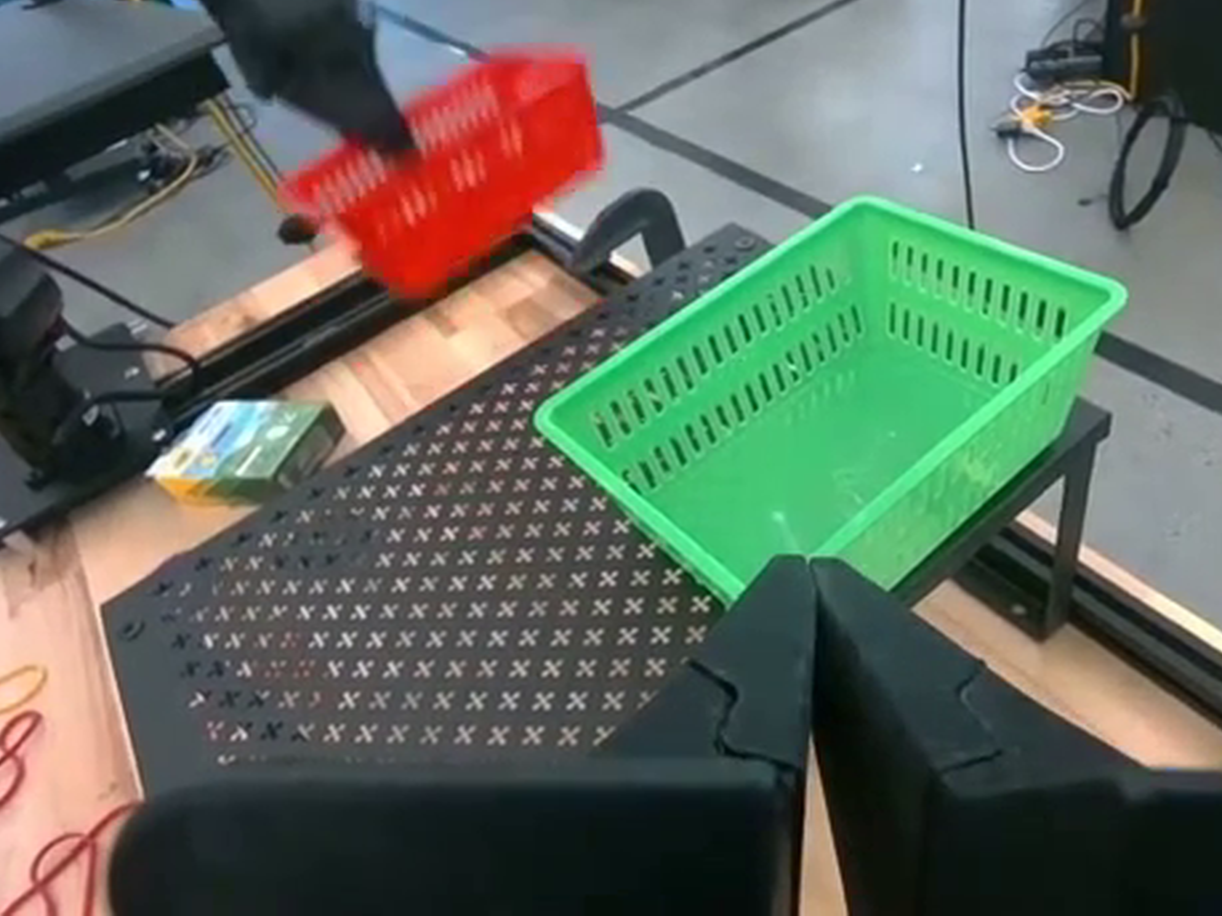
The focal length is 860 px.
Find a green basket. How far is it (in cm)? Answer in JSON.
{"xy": [813, 422], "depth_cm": 32.3}
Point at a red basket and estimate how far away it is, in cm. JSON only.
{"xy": [429, 209], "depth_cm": 47.0}
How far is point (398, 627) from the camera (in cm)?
29.4
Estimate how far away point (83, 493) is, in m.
0.583
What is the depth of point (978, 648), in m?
0.398
